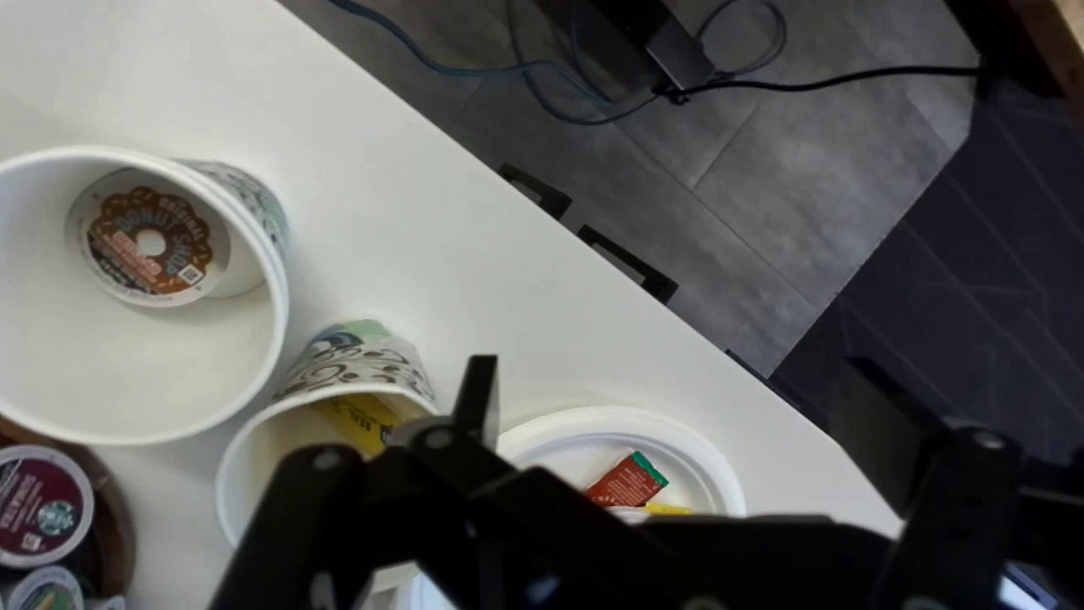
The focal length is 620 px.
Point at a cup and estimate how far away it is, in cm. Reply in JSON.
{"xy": [125, 374], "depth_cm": 20.7}
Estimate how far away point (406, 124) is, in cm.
29.1
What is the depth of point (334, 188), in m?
0.29
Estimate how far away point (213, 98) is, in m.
0.27
